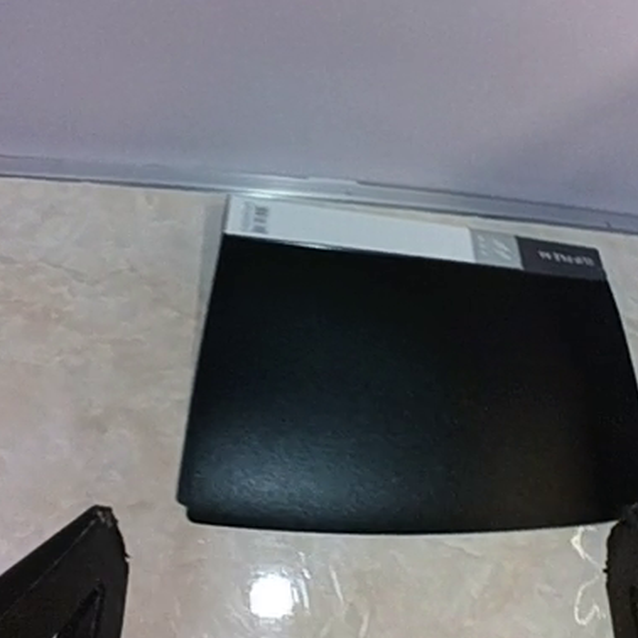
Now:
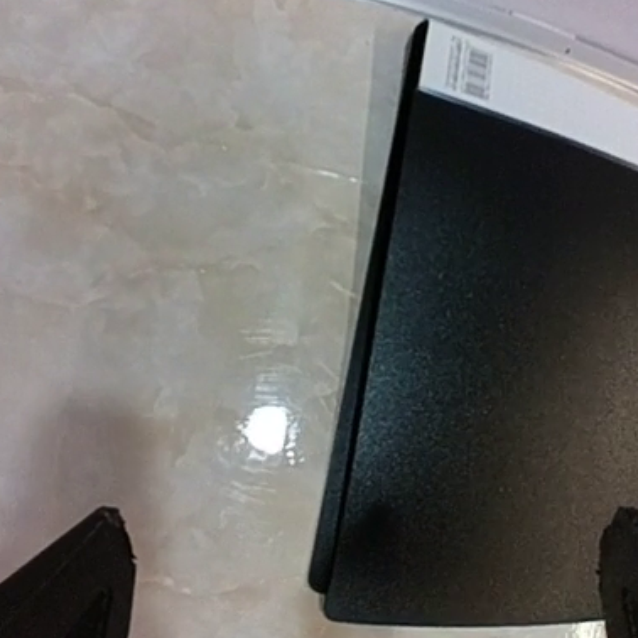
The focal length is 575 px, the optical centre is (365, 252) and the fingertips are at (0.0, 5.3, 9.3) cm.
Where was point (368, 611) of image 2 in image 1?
[208, 514]
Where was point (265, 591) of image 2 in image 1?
[152, 504]
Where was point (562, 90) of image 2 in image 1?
[320, 218]
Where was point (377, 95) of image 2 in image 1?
[207, 243]
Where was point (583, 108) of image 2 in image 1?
[335, 225]
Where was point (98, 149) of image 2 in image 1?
[56, 289]
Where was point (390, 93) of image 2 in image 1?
[214, 241]
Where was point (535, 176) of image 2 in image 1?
[299, 270]
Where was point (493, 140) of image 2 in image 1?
[271, 255]
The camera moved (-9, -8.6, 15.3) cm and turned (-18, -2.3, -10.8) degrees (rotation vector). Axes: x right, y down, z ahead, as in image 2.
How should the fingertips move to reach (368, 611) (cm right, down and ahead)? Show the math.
In image 1: (208, 514)
Lens distortion: noticeable, but triangulation still works here
Without the rotation = (208, 514) rotated by (18, 2.3, 10.8) degrees = (218, 289)
Parallax in y = 289 − 611 = -322 px
Pixels from centre = 289 − 252 = 37 px
Depth = (focal length × move down − pixels from centre × move ahead) / parallax = (575 × (-8.6) − 37 × 15.3) / (-322) = (-4945 − 566.1) / (-322) = -5511.1 / (-322) = 17.1 cm
Right of the camera ≈ 0.1 cm
Down from the camera ≈ 12.3 cm
From the fingertips = (right, down, depth) − fingertips = (0.1, 12.3, 17.1) − (0.0, 5.3, 9.3) = (0.1, 7.0, 7.8) cm
Between the fingers? no
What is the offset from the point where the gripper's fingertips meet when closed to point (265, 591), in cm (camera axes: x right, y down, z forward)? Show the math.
In image 1: (152, 504)
Lens distortion: noticeable, but triangulation still works here
Without the rotation = (152, 504) rotated by (18, 2.3, 10.8) degrees = (168, 271)
Parallax in y = 271 − 591 = -320 px
Pixels from centre = 271 − 252 = 19 px
Depth = (focal length × move down − pixels from centre × move ahead) / parallax = (575 × (-8.6) − 19 × 15.3) / (-320) = (-4945 − 290.7) / (-320) = -5235.7 / (-320) = 16.4 cm
Right of the camera ≈ -3.2 cm
Down from the camera ≈ 11.1 cm
From the fingertips = (right, down, depth) − fingertips = (-3.2, 11.1, 16.4) − (0.0, 5.3, 9.3) = (-3.2, 5.8, 7.1) cm
Between the fingers? no
